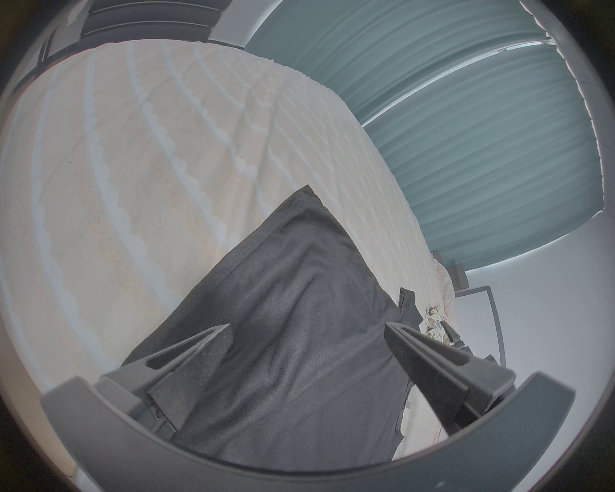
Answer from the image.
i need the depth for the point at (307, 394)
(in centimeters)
15.1 centimetres

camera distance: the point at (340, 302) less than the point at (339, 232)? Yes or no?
yes

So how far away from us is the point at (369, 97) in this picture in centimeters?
100.0 centimetres

